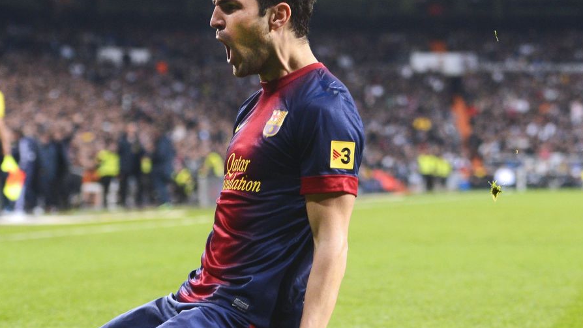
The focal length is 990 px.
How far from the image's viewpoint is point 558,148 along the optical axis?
153ft

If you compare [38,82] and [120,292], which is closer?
[120,292]

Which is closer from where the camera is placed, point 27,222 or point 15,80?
point 27,222

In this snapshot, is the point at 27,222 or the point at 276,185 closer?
the point at 276,185

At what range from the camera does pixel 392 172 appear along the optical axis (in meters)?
42.7

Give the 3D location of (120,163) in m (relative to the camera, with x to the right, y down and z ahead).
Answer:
(-4.32, -0.02, 24.87)

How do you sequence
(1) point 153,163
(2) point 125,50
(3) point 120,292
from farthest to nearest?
1. (2) point 125,50
2. (1) point 153,163
3. (3) point 120,292

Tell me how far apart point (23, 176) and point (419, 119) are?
29.0 m

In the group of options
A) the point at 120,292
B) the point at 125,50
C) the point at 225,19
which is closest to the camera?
the point at 225,19

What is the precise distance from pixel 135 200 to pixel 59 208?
3682 mm

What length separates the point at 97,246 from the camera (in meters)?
12.4

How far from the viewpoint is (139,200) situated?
26169 millimetres

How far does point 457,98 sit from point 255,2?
4738 cm

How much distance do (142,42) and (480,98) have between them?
16779 millimetres

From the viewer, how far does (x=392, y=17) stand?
5252cm

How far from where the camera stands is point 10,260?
402 inches

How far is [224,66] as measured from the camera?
4688cm

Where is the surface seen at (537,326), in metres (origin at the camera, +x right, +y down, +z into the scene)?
(1.46, 0.97, 6.01)

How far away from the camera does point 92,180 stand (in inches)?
1123

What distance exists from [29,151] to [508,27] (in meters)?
36.1

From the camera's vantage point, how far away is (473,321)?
624 cm

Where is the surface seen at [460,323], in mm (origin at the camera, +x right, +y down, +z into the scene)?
(1031, 972, 6139)

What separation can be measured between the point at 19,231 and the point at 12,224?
2.18 metres
